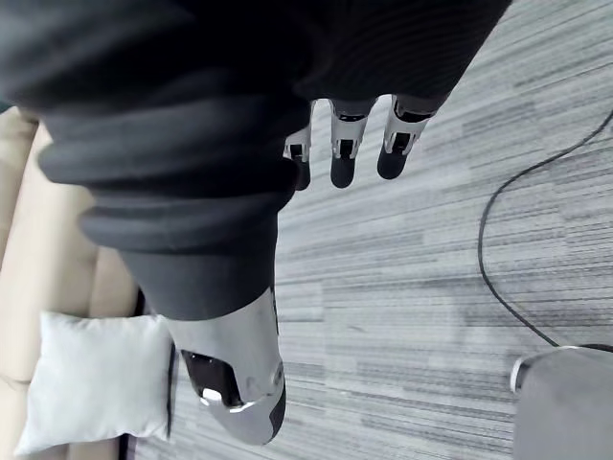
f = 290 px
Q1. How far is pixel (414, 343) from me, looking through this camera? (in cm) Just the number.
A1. 58.9

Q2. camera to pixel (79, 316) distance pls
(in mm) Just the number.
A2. 1042

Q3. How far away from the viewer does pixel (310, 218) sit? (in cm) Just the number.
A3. 80.2

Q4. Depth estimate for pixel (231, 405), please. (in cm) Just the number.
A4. 7.4

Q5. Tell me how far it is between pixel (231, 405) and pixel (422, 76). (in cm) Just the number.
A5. 9.5

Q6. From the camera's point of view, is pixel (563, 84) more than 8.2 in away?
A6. yes

